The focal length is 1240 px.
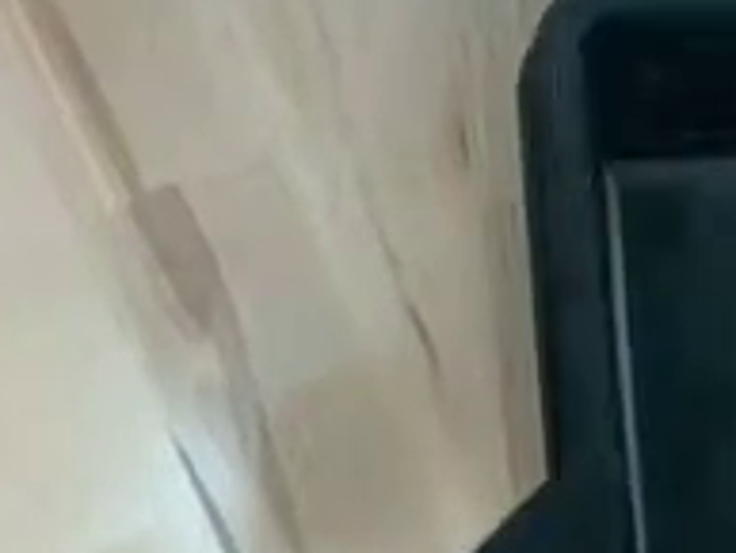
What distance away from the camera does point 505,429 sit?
0.26 m

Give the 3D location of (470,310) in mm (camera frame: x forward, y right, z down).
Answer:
(262, 22, 7)

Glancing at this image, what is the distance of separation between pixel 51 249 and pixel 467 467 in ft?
0.31

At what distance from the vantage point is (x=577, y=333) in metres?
0.16

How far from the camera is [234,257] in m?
0.27

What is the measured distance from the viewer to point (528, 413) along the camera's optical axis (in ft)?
0.85

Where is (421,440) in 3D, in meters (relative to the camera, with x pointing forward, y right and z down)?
(0.261, 0.012, 0.034)

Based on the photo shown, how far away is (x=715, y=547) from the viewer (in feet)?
0.70

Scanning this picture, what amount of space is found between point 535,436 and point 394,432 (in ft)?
0.10

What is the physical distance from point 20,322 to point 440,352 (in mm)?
84

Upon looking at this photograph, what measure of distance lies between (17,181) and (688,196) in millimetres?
137

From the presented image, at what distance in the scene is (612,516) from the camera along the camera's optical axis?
0.293 feet

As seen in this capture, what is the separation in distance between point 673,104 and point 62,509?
0.489 ft

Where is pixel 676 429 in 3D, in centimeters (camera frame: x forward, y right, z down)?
(21.7, 5.5, 2.7)

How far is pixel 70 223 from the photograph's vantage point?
271 millimetres

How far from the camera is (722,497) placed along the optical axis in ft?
0.70

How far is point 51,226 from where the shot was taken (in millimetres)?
271
